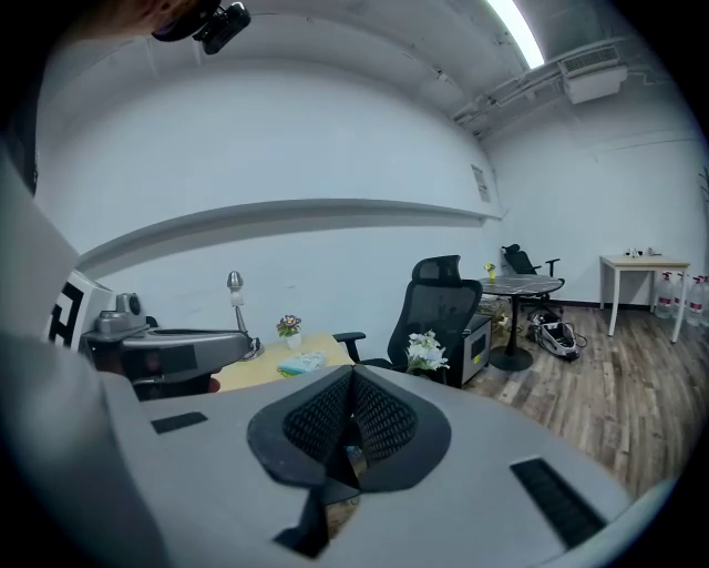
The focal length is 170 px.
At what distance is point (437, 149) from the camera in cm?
149.1

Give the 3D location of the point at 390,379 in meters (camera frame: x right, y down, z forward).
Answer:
(0.023, 0.058, 0.090)

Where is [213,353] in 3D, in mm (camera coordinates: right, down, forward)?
(-110, 57, 104)

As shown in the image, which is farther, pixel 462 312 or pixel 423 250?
pixel 423 250

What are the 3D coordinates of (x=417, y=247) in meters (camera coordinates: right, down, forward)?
(0.603, -0.316, 1.487)

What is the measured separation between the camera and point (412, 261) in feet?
4.786

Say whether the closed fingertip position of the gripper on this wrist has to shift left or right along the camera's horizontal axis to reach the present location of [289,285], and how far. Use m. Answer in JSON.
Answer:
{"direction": "left", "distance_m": 0.396}

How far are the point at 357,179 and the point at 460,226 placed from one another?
1491 mm

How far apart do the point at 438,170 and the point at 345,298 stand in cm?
164.4

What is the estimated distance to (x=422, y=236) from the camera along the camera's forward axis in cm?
151.9

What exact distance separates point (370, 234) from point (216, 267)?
1.095 meters

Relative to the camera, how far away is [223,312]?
0.862 m

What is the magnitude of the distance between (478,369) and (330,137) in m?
2.128

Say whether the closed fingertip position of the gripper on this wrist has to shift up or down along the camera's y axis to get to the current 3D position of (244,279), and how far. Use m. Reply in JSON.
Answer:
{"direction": "up", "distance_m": 0.070}

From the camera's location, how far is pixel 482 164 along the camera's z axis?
200.3 centimetres

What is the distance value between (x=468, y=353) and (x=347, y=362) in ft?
3.164

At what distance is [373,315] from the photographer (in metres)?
1.289

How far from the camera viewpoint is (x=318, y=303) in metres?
1.111

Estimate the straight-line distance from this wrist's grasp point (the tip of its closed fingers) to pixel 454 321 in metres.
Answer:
0.791

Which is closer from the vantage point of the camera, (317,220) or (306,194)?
(306,194)

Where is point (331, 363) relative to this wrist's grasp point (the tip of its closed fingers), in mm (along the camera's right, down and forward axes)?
(-65, 233, 442)

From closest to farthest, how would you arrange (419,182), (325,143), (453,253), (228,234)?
(228,234)
(325,143)
(419,182)
(453,253)

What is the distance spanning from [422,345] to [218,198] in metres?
1.292

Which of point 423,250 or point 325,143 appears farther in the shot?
point 423,250

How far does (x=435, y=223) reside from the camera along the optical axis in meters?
1.610

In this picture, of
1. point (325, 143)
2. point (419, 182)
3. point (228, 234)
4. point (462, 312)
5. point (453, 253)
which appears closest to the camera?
point (462, 312)

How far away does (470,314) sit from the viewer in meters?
0.656
